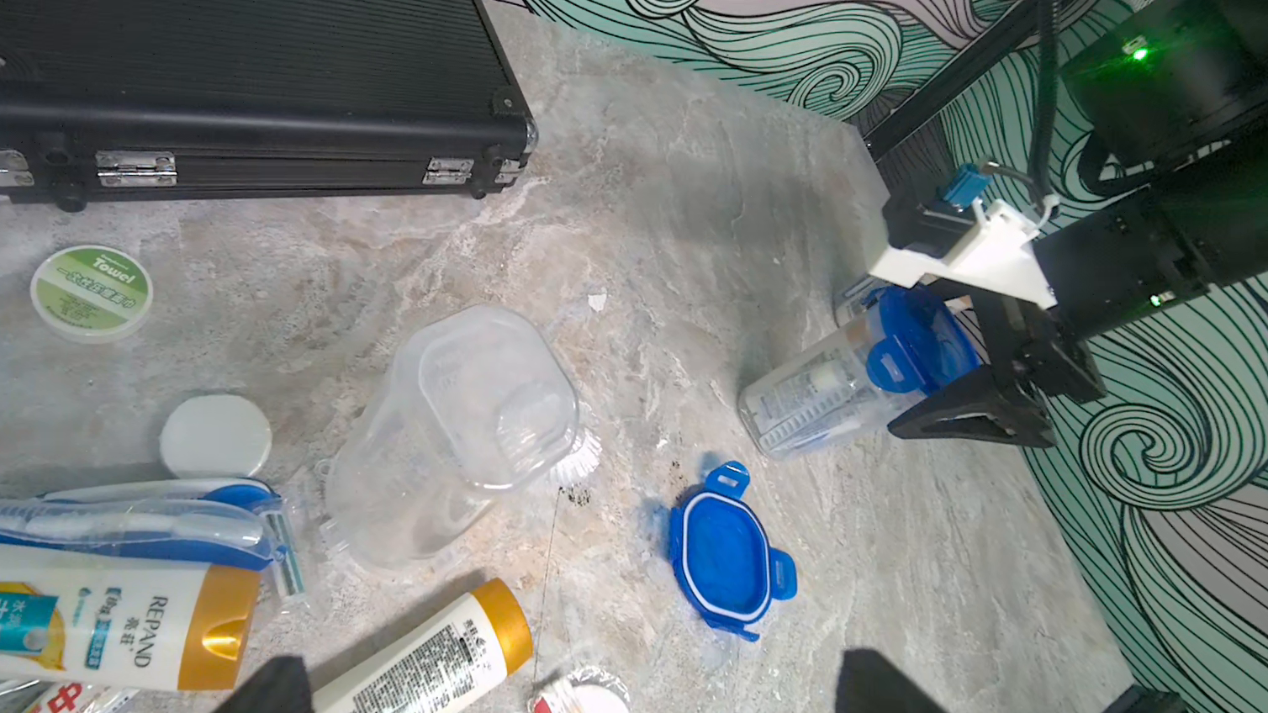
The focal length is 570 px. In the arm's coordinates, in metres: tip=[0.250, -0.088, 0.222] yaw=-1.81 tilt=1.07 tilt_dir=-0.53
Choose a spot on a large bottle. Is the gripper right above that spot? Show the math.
Large bottle: at (39, 620)
Going straight down, the gripper lands at: (359, 691)
Offset right in the image: about -0.115 m
Offset up in the image: about 0.019 m
Image right, in the arm's axes = (cos(yaw), sin(yaw)) = (cos(-1.81), sin(-1.81)) = (-0.237, -0.972)
Image up, in the arm's axes = (-sin(yaw), cos(yaw)) = (0.972, -0.237)
Move = offset right * image right + offset up * image up = -0.115 * (-0.237, -0.972) + 0.019 * (0.972, -0.237) = (0.046, 0.107) m
Goal = tip + move = (0.250, -0.088) + (0.046, 0.107) = (0.296, 0.019) m
Length of the move = sqrt(0.046^2 + 0.107^2) = 0.116 m
Lined up (within 0.02 m)? 0.116 >= 0.02, so no
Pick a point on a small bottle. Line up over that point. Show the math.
Small bottle: at (413, 674)
Going straight down, the gripper lands at: (359, 691)
Offset right in the image: about 0.023 m
Offset up in the image: about 0.007 m
Image right, in the arm's axes = (cos(yaw), sin(yaw)) = (cos(-1.81), sin(-1.81)) = (-0.237, -0.972)
Image up, in the arm's axes = (-sin(yaw), cos(yaw)) = (0.972, -0.237)
Move = offset right * image right + offset up * image up = 0.023 * (-0.237, -0.972) + 0.007 * (0.972, -0.237) = (0.001, -0.024) m
Goal = tip + move = (0.250, -0.088) + (0.001, -0.024) = (0.251, -0.112) m
Length of the move = sqrt(0.001^2 + (-0.024)^2) = 0.024 m
Lined up to begin with (within 0.02 m)? 0.024 >= 0.02, so no
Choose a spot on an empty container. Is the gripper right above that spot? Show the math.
Empty container: at (456, 429)
Going straight down, the gripper lands at: (359, 691)
Offset right in the image: about 0.000 m
Offset up in the image: about 0.073 m
Image right, in the arm's axes = (cos(yaw), sin(yaw)) = (cos(-1.81), sin(-1.81)) = (-0.237, -0.972)
Image up, in the arm's axes = (-sin(yaw), cos(yaw)) = (0.972, -0.237)
Move = offset right * image right + offset up * image up = 0.000 * (-0.237, -0.972) + 0.073 * (0.972, -0.237) = (0.071, -0.017) m
Goal = tip + move = (0.250, -0.088) + (0.071, -0.017) = (0.321, -0.105) m
Length of the move = sqrt(0.071^2 + (-0.017)^2) = 0.073 m
Lined up (within 0.02 m)? 0.073 >= 0.02, so no
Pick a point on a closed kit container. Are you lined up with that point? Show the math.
Closed kit container: at (814, 390)
Going straight down, the gripper lands at: (359, 691)
Offset right in the image: about 0.274 m
Offset up in the image: about 0.176 m
Image right, in the arm's axes = (cos(yaw), sin(yaw)) = (cos(-1.81), sin(-1.81)) = (-0.237, -0.972)
Image up, in the arm's axes = (-sin(yaw), cos(yaw)) = (0.972, -0.237)
Move = offset right * image right + offset up * image up = 0.274 * (-0.237, -0.972) + 0.176 * (0.972, -0.237) = (0.106, -0.308) m
Goal = tip + move = (0.250, -0.088) + (0.106, -0.308) = (0.356, -0.396) m
Length of the move = sqrt(0.106^2 + (-0.308)^2) = 0.326 m
Lined up (within 0.02 m)? 0.326 >= 0.02, so no
